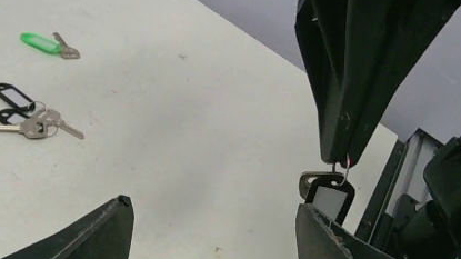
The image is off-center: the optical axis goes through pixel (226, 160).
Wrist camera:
Could you work out the 3D offset from the gripper's fingertips to the small silver key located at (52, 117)? Three numbers please, in m, along the camera axes: x forward, y left, z up. Answer: (0.282, 0.167, 0.060)
Along the camera's axes (x forward, y left, z up), how many m is the tag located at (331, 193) from the gripper's fingertips in x, in y, and in z? Make each value positive if it lies on that axis's positive side of the fingertips. Answer: (0.055, -0.054, 0.002)
